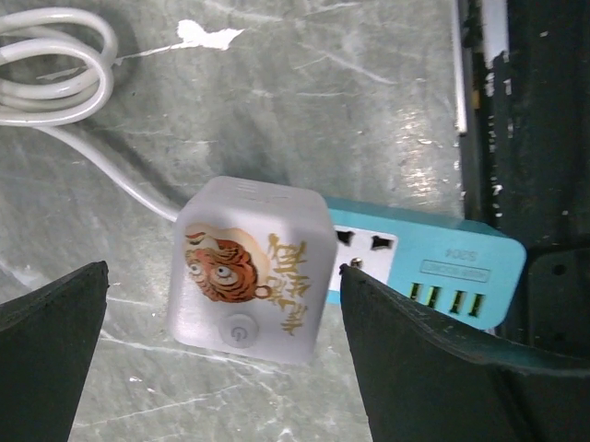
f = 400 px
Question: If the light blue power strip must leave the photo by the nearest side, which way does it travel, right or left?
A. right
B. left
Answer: A

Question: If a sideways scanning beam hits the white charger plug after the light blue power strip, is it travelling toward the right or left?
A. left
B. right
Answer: A

